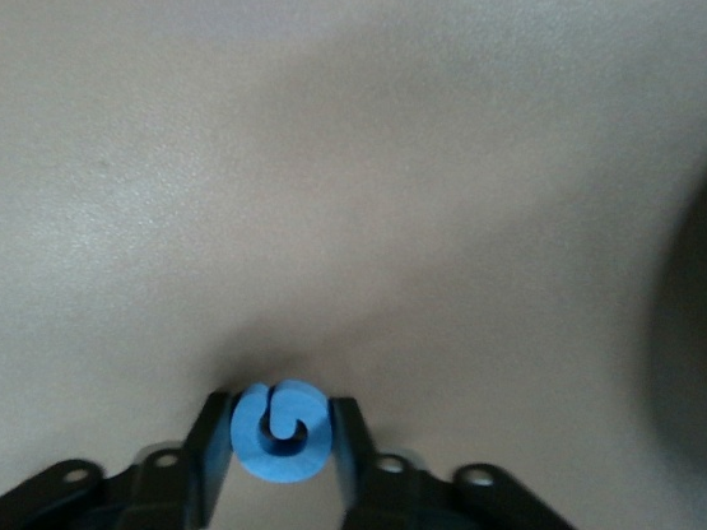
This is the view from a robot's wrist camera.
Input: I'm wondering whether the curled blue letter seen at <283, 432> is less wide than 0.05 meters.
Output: Yep.
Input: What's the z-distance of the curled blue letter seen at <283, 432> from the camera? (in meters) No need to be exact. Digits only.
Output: 0.15
